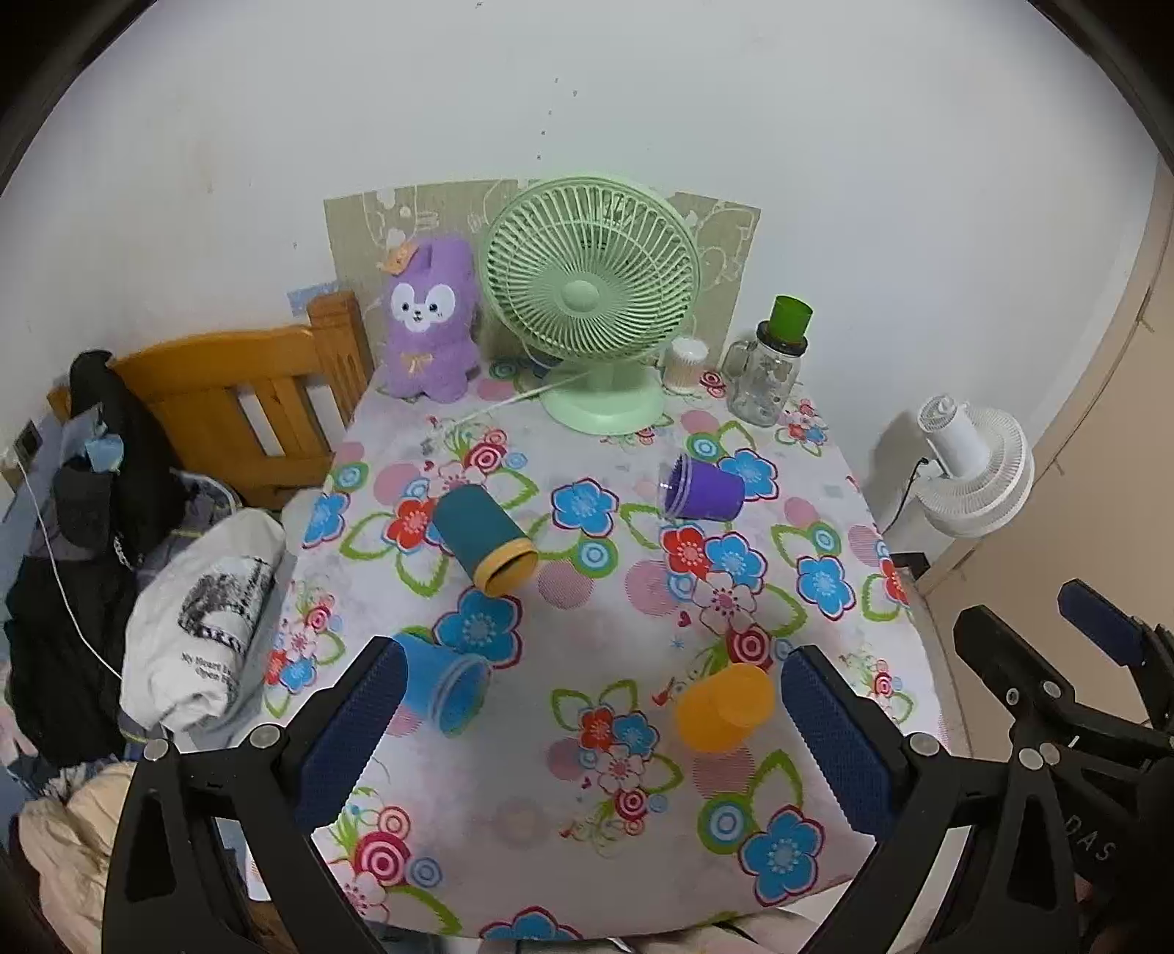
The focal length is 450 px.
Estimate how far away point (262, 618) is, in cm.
51.2
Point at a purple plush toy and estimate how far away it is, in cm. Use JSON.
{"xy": [428, 315], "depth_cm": 51.5}
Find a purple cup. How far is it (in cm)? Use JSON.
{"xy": [701, 490], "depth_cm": 45.8}
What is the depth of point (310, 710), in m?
0.072
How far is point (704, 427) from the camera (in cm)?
60.7
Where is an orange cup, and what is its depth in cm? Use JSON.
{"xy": [724, 707], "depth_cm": 29.6}
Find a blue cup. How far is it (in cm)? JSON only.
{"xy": [443, 682], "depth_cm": 29.9}
